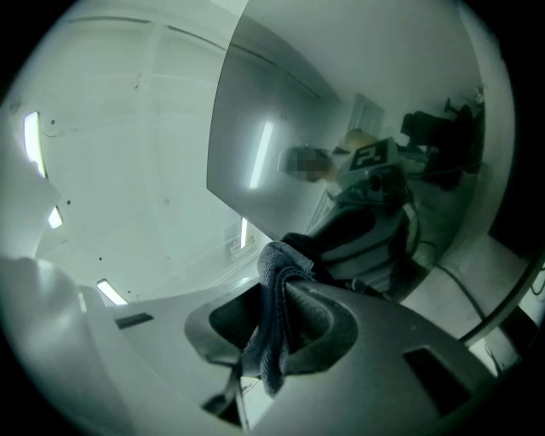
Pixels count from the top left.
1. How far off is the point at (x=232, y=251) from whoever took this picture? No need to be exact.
3.82 meters
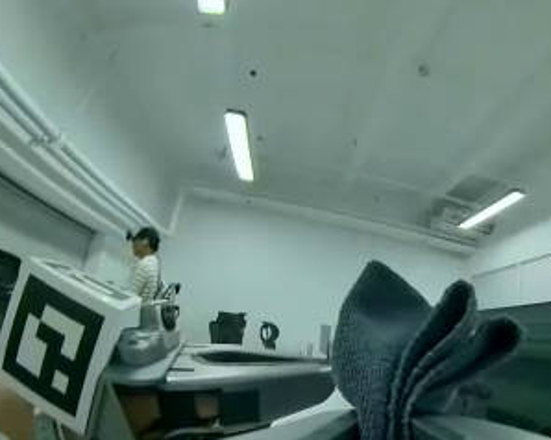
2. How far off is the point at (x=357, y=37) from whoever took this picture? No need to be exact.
2.25 meters
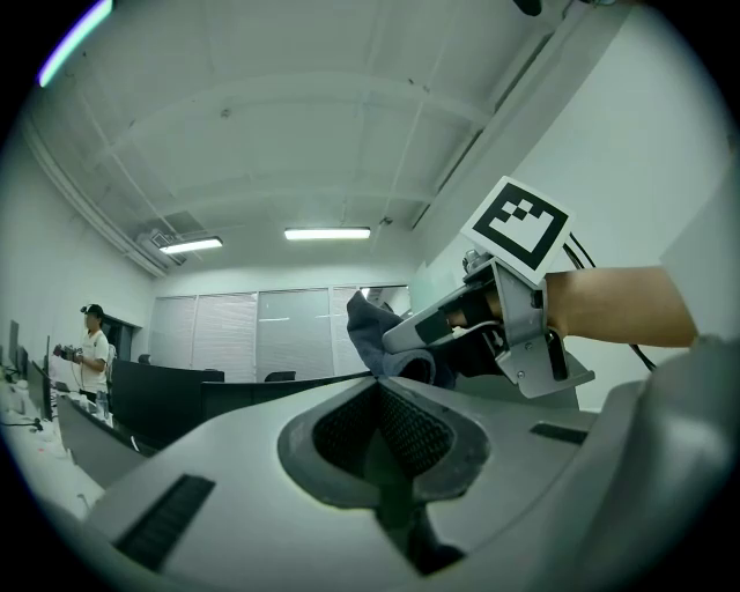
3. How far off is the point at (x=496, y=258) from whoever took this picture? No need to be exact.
0.11 meters
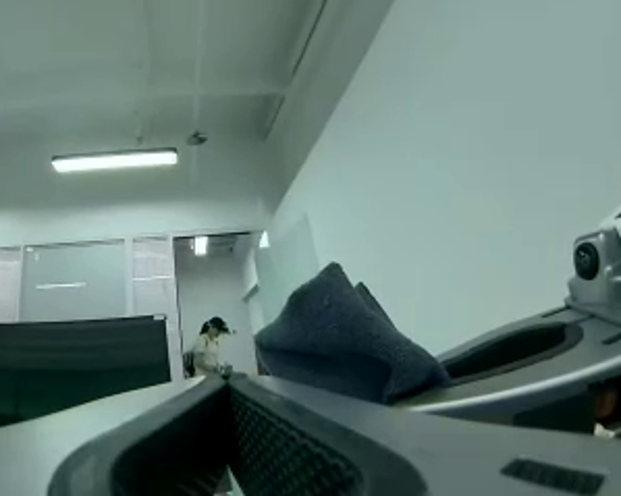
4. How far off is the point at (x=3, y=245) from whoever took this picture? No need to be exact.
2.31 meters
